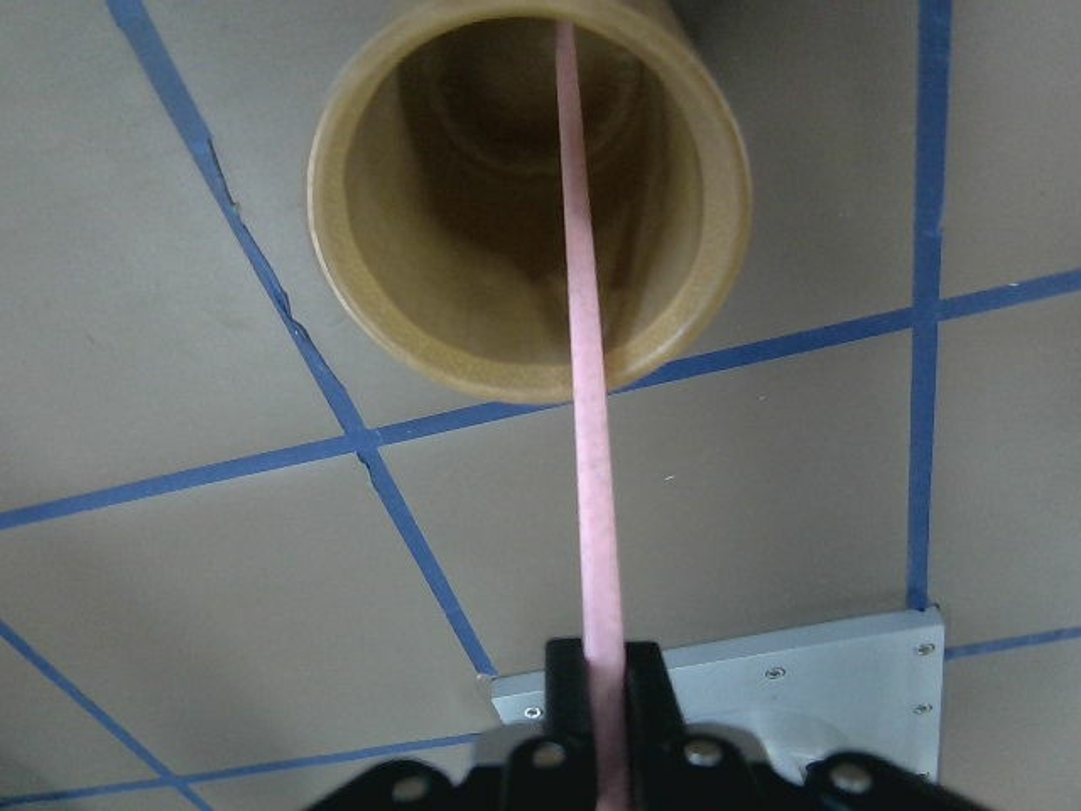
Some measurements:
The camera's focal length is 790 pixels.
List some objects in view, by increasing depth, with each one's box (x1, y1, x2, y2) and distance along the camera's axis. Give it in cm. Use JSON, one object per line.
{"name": "beige cup", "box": [307, 0, 750, 402], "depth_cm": 21.5}
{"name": "silver metal plate", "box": [492, 610, 944, 781], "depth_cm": 44.4}

